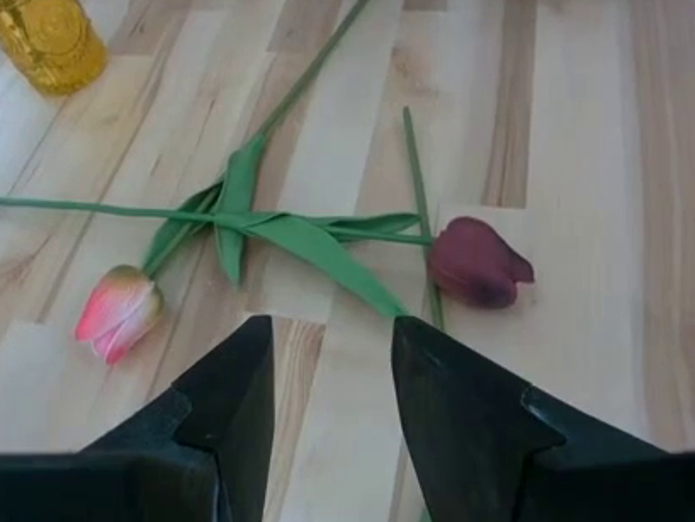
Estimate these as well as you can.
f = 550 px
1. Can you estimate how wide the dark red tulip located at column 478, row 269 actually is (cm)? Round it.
4 cm
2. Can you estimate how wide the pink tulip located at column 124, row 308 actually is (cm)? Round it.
4 cm
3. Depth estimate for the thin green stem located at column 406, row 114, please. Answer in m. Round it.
0.33 m
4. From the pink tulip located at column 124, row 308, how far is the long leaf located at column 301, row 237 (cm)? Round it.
9 cm
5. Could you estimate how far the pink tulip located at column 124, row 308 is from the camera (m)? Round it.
0.26 m
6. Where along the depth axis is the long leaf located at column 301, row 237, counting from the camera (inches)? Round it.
11 in
